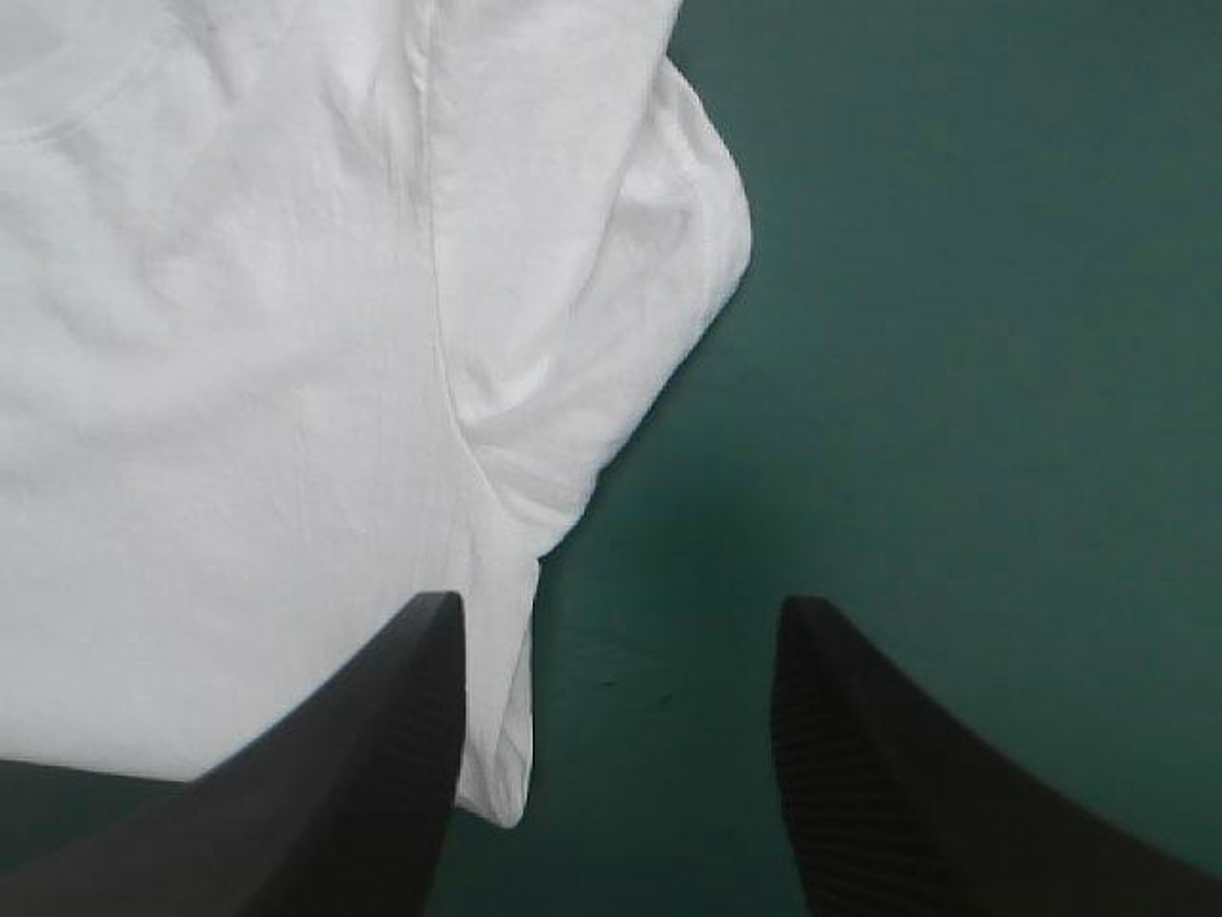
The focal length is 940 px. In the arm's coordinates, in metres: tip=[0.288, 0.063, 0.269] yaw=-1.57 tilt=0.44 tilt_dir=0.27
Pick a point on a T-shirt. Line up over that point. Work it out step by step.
T-shirt: pixel (358, 268)
Going straight down, the gripper lands at: (680, 550)
Error right in the image ≈ -0.108 m
Error up in the image ≈ 0.091 m
Image right, in the arm's axes = (cos(yaw), sin(yaw)) = (cos(-1.57), sin(-1.57)) = (0.001, -1.000)
Image up, in the arm's axes = (-sin(yaw), cos(yaw)) = (1.000, 0.001)
Move = error right × image right + error up × image up = -0.108 × (0.001, -1.000) + 0.091 × (1.000, 0.001) = (0.091, 0.108) m
Goal = tip + move = (0.288, 0.063) + (0.091, 0.108) = (0.379, 0.171) m
Length of the move = √(0.091² + 0.108²) = 0.141 m
Already lined up (within 0.02 m)? 0.141 ≥ 0.02, so no
